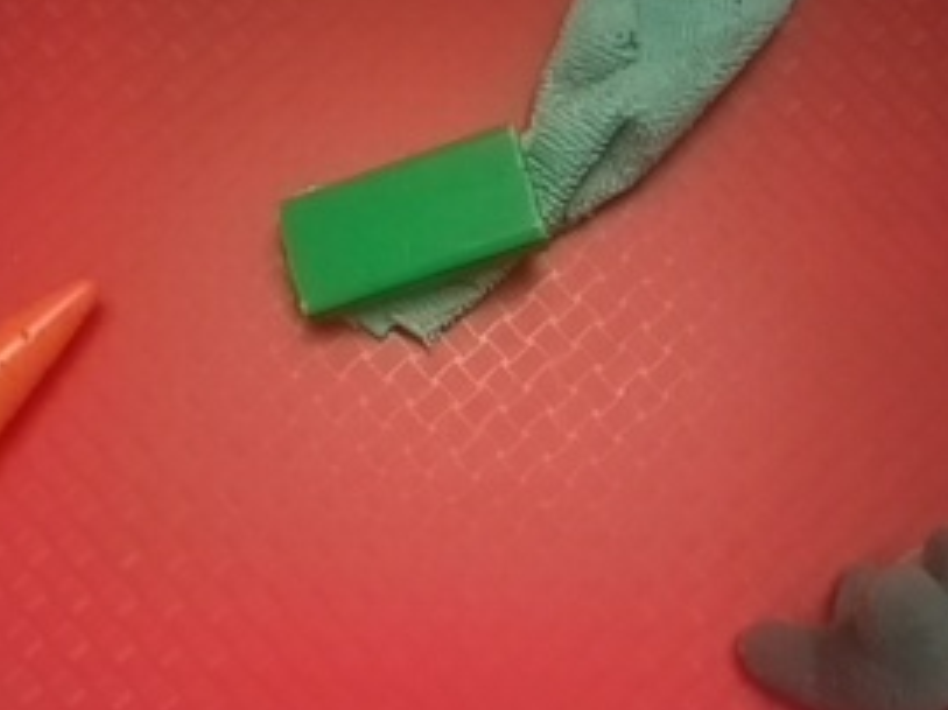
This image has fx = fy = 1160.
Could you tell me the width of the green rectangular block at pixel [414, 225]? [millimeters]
32 millimeters
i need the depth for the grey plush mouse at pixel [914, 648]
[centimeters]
27.2 centimeters
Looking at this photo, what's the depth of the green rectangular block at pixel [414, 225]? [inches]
11.3 inches
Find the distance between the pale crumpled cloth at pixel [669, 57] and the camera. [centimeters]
29.8 centimeters
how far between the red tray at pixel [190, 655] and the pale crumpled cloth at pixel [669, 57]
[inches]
7.8 inches
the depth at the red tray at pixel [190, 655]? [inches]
11.6 inches
